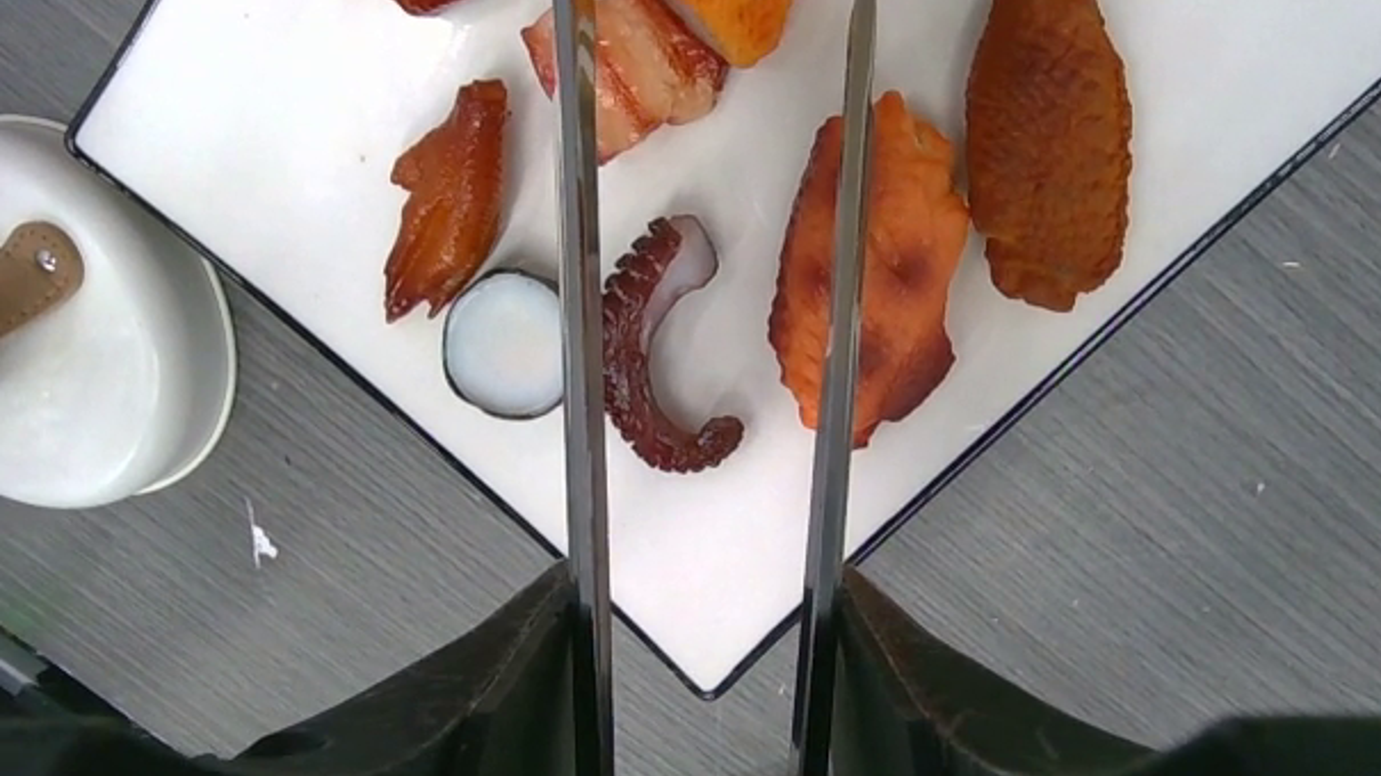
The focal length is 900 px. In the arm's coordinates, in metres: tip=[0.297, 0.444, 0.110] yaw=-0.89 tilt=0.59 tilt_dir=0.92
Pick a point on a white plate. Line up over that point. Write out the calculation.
White plate: at (270, 85)
Going straight down, the gripper lands at: (759, 451)
Error right in the picture ≈ -0.116 m
Error up in the picture ≈ 0.087 m
Picture right, in the arm's axes = (cos(yaw), sin(yaw)) = (cos(-0.89), sin(-0.89)) = (0.629, -0.777)
Picture up, in the arm's axes = (-sin(yaw), cos(yaw)) = (0.777, 0.629)
Move = error right × picture right + error up × picture up = -0.116 × (0.629, -0.777) + 0.087 × (0.777, 0.629) = (-0.005, 0.145) m
Target = tip + move = (0.297, 0.444) + (-0.005, 0.145) = (0.292, 0.589) m
Distance to move = √((-0.005)² + 0.145²) = 0.145 m
Lined up to begin with (within 0.02 m)? 0.145 ≥ 0.02, so no
